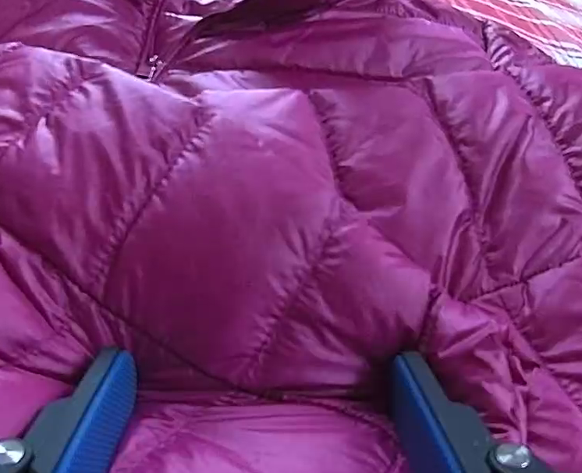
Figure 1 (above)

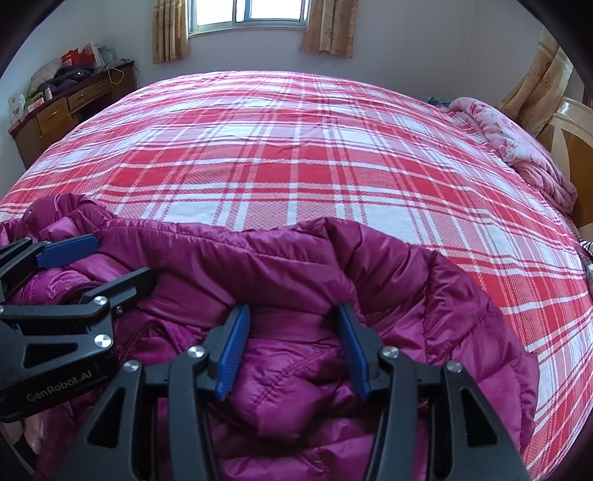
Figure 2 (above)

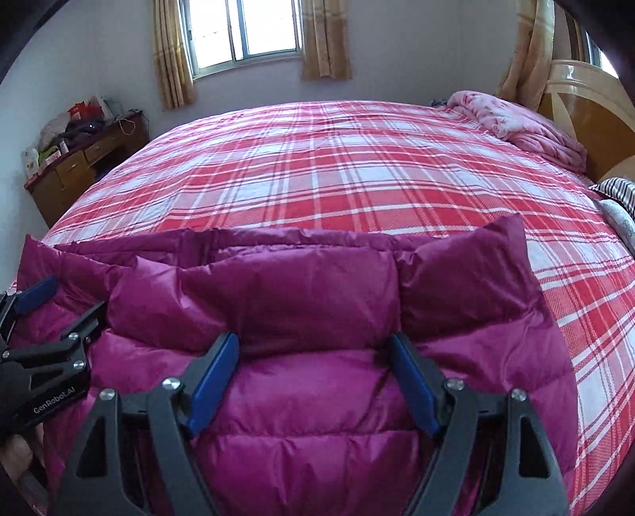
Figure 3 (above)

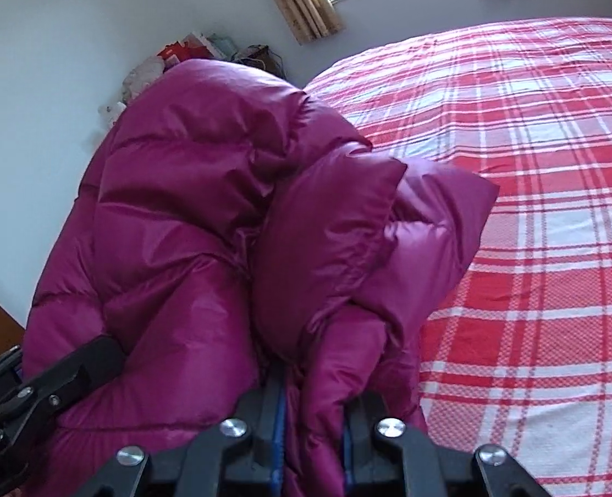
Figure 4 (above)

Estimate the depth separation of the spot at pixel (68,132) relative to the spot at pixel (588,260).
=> 1467 millimeters
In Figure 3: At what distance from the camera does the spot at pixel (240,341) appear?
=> 110 millimeters
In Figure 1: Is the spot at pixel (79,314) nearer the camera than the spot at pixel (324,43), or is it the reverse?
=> the spot at pixel (79,314)
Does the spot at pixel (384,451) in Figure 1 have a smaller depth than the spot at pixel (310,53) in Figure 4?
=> yes
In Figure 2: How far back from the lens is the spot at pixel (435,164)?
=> 254 millimeters
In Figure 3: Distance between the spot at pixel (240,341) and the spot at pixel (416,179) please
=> 293 millimeters
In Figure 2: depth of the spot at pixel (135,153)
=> 223 millimeters
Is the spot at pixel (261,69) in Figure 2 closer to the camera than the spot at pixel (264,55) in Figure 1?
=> no
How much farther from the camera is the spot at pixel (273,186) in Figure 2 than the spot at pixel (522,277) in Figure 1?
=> 59 millimeters
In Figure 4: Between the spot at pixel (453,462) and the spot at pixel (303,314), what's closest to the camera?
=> the spot at pixel (453,462)
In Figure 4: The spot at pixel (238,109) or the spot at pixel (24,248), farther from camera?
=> the spot at pixel (24,248)
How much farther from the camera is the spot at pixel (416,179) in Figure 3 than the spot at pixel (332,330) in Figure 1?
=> 173 millimeters
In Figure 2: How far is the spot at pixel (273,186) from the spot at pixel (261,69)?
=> 1729 millimeters
